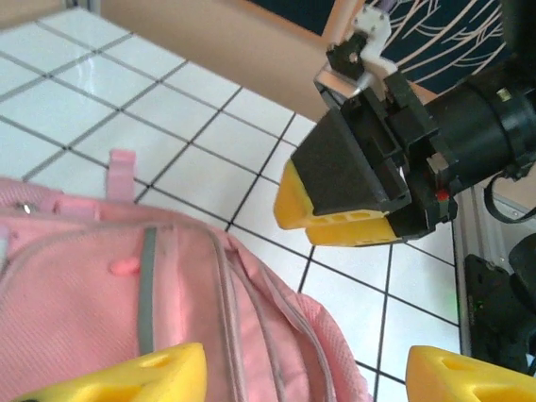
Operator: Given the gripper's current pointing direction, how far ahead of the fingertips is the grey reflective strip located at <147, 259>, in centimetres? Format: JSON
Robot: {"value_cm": 16.1}
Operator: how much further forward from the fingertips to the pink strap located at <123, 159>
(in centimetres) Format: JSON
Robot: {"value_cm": 35.2}
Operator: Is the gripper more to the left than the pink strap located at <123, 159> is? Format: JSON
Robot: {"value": false}
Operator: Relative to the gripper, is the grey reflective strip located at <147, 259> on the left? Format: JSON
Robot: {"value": true}
